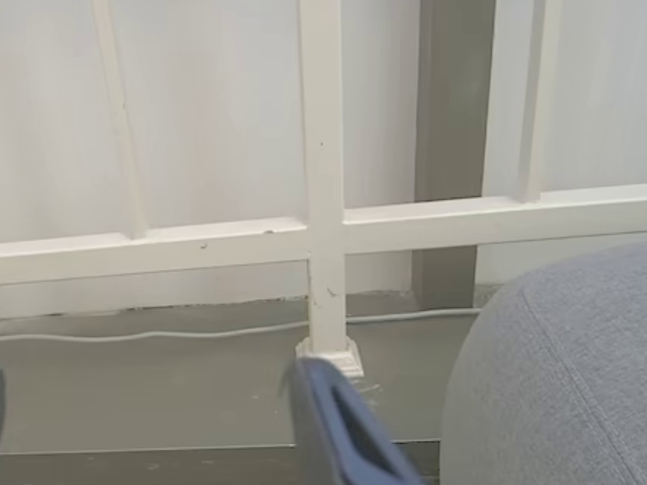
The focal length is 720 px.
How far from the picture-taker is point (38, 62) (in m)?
0.933

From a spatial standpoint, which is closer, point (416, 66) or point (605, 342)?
point (605, 342)

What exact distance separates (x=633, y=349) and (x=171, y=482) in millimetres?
490

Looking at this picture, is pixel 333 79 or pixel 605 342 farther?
pixel 333 79

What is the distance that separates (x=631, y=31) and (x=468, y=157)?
0.226 metres

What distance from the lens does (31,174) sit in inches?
38.94

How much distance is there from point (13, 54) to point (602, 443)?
0.846 meters

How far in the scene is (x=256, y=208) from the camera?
3.435 feet

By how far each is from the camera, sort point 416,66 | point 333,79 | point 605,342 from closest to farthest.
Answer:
1. point 605,342
2. point 333,79
3. point 416,66

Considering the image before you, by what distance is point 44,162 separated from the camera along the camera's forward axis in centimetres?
98.7

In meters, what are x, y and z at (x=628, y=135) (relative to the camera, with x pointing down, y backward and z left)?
(-0.129, -1.041, -0.368)

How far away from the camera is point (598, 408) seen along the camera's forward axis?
1.313 ft

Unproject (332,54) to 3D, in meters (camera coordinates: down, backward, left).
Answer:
(-0.178, -0.731, -0.005)

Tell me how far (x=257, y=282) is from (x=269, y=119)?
0.772ft

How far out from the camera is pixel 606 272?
50.1 cm

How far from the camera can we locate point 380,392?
81.9 cm

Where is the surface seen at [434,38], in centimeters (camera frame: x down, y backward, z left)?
(-23.4, -92.6, -12.2)

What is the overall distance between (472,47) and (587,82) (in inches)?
6.52

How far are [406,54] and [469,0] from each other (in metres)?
0.116

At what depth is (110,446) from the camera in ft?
2.399

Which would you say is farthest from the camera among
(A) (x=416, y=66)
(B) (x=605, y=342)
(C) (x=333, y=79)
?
(A) (x=416, y=66)

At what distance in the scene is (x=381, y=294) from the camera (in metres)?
1.084
